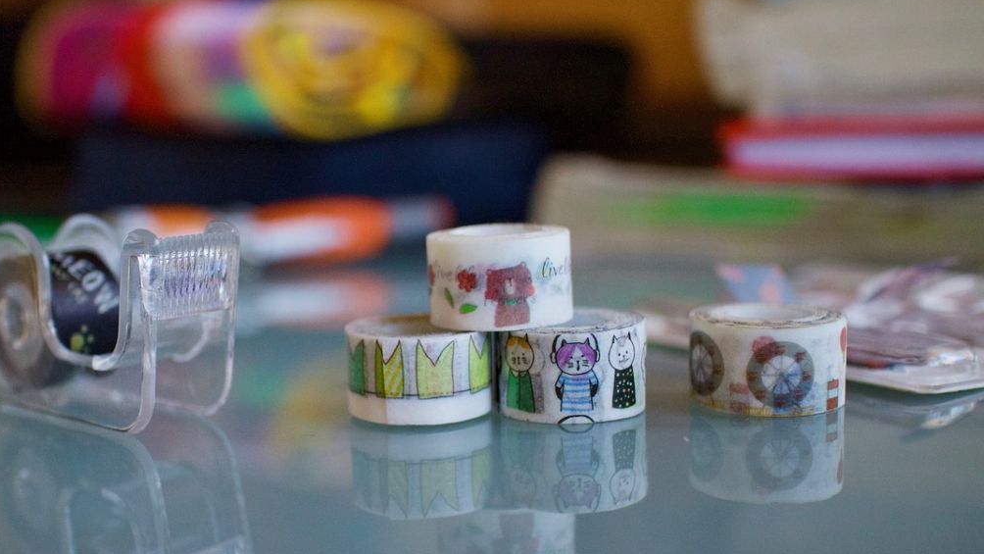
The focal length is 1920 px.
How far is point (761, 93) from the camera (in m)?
0.64
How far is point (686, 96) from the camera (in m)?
0.90
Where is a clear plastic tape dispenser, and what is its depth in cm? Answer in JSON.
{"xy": [104, 319], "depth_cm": 39.5}
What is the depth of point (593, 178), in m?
0.65
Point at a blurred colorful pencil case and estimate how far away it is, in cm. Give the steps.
Pixel: (239, 63)
Edges: (21, 59), (466, 66)
Apparent size = √((466 − 21)² + (66 − 59)²) = 445 px
Actual size ≈ 17.0 cm
Distance from the camera = focal length × actual size ÷ apparent size = 1920 × 17.0 ÷ 445 = 73.3 cm
